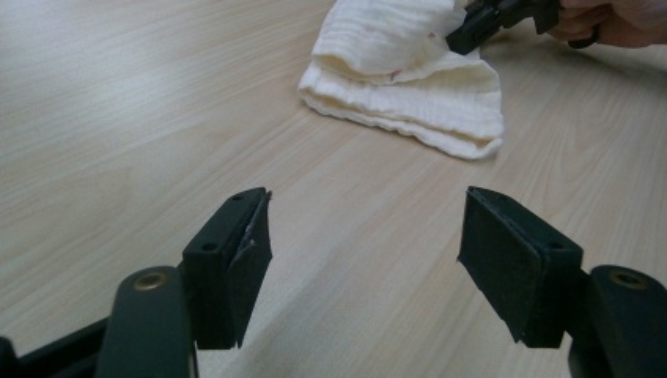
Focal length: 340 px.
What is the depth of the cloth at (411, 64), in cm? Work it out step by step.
Physical size: about 13.5 cm
Endpoints: (319, 35), (499, 92)
Size in the image = sqrt((499 - 319)^2 + (92 - 35)^2) = 189 px
Distance from the camera = focal length * physical size / size in the image = 340 * 13.5 / 189 = 24.3 cm
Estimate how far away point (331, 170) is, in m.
0.197
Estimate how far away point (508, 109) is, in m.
0.261
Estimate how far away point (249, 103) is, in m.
0.221
